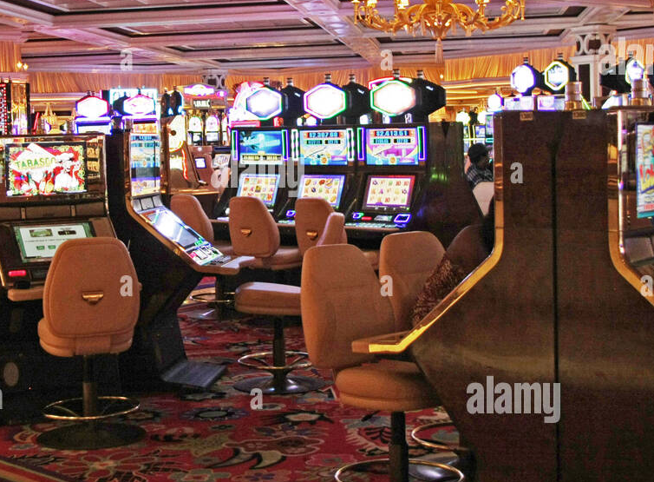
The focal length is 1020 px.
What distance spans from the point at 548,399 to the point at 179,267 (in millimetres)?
2673

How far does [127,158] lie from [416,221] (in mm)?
2280

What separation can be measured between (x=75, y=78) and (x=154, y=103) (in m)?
9.17

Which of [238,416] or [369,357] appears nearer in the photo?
[369,357]

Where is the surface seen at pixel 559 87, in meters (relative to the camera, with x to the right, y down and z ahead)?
(3.04, -2.02, 13.61)

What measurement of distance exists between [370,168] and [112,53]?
43.1 ft

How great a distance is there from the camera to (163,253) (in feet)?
16.8

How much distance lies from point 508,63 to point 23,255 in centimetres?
1678

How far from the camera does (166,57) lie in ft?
61.2

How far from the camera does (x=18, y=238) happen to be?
185 inches

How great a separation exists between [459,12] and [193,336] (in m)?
4.74

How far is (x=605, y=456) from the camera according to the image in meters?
2.73

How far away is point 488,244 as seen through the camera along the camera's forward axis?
3.34 metres

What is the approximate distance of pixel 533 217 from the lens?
2.85 meters

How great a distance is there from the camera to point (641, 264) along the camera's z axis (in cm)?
271

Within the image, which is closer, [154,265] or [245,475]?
[245,475]

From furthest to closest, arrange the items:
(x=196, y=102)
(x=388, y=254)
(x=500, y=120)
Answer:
(x=196, y=102) > (x=388, y=254) > (x=500, y=120)

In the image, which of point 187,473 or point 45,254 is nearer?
point 187,473

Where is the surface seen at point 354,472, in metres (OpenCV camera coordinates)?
(0.10, 0.85, 3.80)

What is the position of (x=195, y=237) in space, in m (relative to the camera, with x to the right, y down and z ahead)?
(-0.70, -0.02, 5.43)

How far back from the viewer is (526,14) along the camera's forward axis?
16.2 meters

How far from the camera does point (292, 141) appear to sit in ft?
24.2

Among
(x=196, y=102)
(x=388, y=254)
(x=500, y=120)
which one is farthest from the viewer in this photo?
(x=196, y=102)
